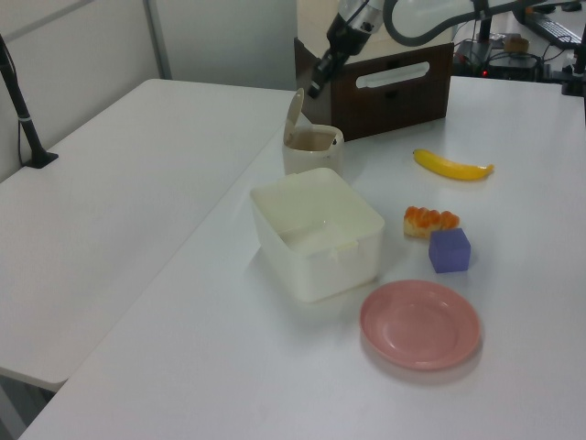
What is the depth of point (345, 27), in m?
1.02
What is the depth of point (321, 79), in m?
1.07
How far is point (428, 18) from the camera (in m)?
0.86
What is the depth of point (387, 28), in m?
0.91
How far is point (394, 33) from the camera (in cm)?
90.1
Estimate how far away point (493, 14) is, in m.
0.84
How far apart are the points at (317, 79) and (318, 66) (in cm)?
4.8
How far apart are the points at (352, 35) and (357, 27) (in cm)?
2.0
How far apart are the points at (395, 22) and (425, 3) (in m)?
0.05
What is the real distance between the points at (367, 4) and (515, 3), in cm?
25.5
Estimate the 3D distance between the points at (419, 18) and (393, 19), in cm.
4.3
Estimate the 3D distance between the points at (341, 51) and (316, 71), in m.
0.06
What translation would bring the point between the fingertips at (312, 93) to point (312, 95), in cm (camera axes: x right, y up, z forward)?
0.0, -0.7, -1.3
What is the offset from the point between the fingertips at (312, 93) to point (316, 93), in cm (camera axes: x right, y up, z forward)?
0.7, -0.3, -1.3
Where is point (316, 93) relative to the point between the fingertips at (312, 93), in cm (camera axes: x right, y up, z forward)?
0.7, -0.1, -1.4
